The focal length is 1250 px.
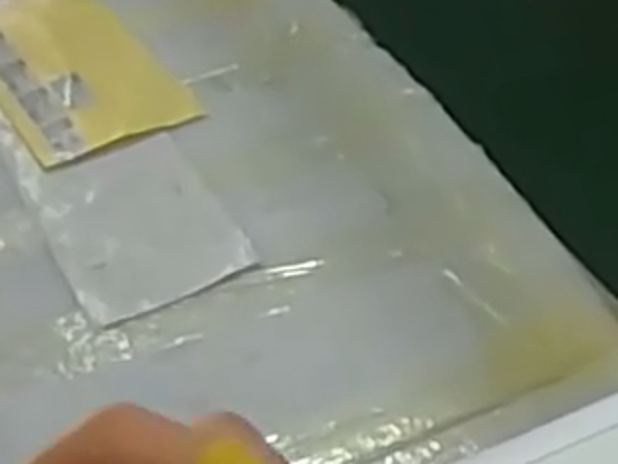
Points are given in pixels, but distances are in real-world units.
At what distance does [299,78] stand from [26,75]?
221 millimetres

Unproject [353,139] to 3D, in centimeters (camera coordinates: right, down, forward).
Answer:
(3.0, -6.3, 84.0)

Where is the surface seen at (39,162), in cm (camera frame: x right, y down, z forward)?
(-18.8, -4.9, 88.1)

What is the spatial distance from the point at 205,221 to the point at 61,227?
3.87 inches

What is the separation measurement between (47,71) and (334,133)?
0.257m

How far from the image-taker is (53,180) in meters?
0.868

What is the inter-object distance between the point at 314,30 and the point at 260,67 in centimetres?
5.5

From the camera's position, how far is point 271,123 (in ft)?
2.911

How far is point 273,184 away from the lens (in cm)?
81.6

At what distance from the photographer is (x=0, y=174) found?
0.878m

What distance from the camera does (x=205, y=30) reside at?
3.322ft

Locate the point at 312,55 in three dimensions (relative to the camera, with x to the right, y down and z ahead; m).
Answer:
(0.003, -0.132, 0.930)

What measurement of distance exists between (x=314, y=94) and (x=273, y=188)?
11.7cm

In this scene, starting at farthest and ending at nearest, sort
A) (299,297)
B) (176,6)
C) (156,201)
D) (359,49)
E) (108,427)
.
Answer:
(176,6) → (359,49) → (156,201) → (299,297) → (108,427)

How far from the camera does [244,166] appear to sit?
2.729 feet

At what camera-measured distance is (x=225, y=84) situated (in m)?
0.937

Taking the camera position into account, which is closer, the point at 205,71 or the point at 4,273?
the point at 4,273

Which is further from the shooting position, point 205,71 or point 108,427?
point 205,71

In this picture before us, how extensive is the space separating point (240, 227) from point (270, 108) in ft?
0.445

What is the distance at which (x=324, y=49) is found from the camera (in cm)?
93.4

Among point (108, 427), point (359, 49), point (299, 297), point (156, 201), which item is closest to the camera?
point (108, 427)

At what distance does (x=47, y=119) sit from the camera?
36.01 inches

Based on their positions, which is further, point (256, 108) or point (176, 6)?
point (176, 6)
